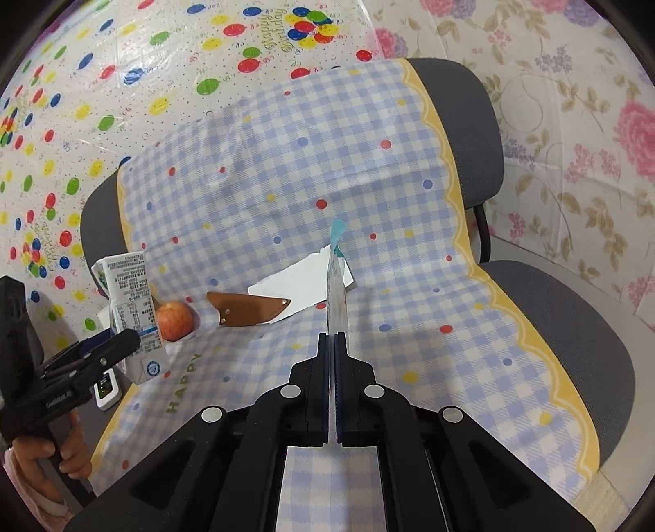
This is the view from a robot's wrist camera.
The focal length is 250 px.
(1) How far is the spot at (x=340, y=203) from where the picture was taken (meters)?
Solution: 0.353 meters.
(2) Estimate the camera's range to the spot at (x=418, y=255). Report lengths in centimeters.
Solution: 37.7 centimeters.
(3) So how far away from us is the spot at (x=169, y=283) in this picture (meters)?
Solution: 0.400 meters.
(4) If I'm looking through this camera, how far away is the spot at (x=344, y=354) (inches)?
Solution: 4.1 inches.
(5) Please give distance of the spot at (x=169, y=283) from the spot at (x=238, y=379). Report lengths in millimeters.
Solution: 257 millimeters.
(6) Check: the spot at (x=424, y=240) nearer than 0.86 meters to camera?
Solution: Yes.
